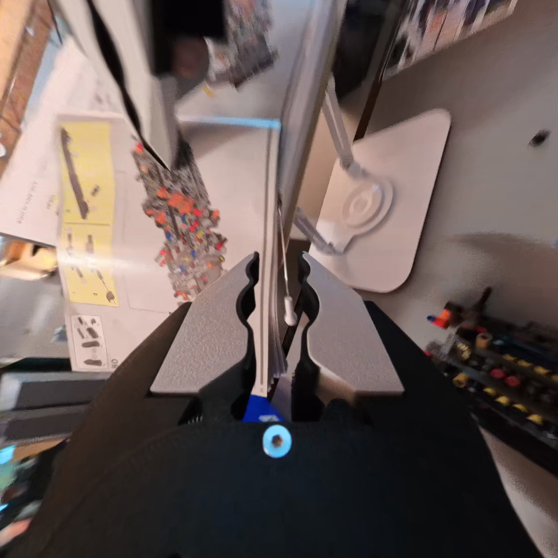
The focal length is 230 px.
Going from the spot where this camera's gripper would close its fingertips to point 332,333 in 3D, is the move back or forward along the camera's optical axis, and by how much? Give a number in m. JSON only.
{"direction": "back", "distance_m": 0.072}

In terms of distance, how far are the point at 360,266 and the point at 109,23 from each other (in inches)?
11.47

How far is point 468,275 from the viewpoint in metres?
0.22

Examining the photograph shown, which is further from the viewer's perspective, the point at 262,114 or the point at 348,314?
the point at 262,114

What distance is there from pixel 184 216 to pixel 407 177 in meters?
0.27

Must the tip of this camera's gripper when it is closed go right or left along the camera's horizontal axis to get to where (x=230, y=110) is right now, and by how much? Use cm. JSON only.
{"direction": "left", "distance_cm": 4.1}

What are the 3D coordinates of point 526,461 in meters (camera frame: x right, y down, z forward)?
(0.175, 0.129, 0.165)

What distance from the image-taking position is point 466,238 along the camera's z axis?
0.23 m

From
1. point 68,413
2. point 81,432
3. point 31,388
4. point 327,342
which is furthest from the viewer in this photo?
point 68,413

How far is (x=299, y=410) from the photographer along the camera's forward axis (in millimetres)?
311

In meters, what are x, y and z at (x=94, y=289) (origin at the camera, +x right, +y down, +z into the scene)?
(-0.160, 0.009, 0.204)

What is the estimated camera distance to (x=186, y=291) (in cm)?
18.9

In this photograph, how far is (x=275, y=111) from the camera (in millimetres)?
191

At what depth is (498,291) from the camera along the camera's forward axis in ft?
0.66

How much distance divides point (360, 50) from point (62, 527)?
564 mm

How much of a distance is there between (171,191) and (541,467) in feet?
1.03

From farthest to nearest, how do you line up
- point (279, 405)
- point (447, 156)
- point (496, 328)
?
point (279, 405) > point (447, 156) > point (496, 328)

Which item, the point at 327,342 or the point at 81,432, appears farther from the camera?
the point at 327,342

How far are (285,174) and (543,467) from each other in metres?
0.26

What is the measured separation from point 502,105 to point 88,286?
1.407 feet

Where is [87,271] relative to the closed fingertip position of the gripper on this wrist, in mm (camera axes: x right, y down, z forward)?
(-165, 9, 50)

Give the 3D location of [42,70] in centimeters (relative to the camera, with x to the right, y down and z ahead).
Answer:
(-492.1, -434.1, 486.7)

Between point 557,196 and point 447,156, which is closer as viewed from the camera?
point 557,196

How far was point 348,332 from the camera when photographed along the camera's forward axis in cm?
8.0

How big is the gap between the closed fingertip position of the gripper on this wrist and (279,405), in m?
0.29

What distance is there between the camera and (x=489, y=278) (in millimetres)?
207

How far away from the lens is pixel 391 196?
29.5 centimetres
